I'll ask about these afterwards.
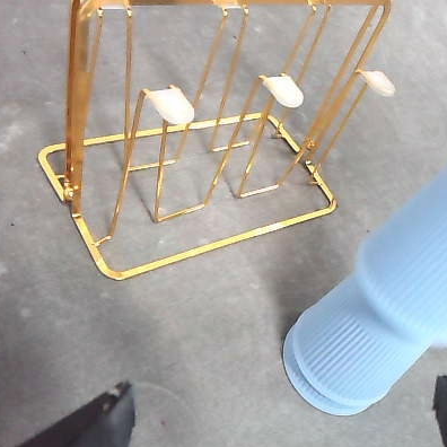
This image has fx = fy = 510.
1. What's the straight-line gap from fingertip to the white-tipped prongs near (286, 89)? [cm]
24.7 centimeters
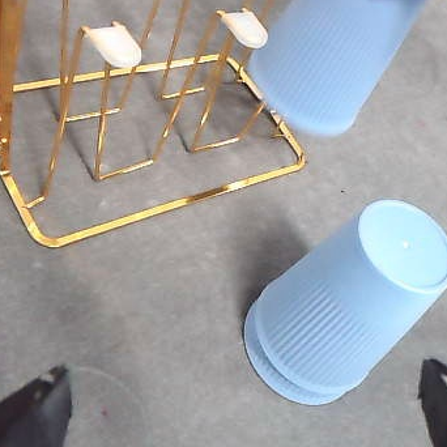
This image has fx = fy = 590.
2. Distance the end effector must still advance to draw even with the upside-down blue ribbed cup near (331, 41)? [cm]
15.6 centimeters
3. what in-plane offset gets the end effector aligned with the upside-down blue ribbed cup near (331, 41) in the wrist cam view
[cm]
3.4 centimeters to the right, 6.1 centimeters up
